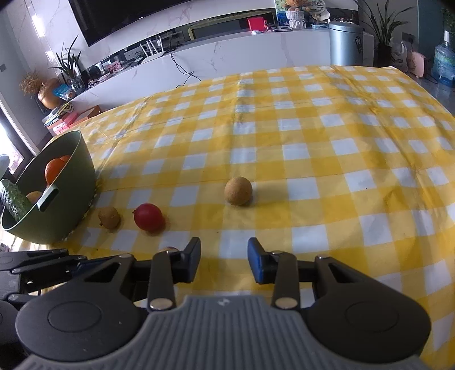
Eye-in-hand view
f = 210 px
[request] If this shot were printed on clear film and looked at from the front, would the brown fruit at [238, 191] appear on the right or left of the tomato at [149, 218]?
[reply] Right
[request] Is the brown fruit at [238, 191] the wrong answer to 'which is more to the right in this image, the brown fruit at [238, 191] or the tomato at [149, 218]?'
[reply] No
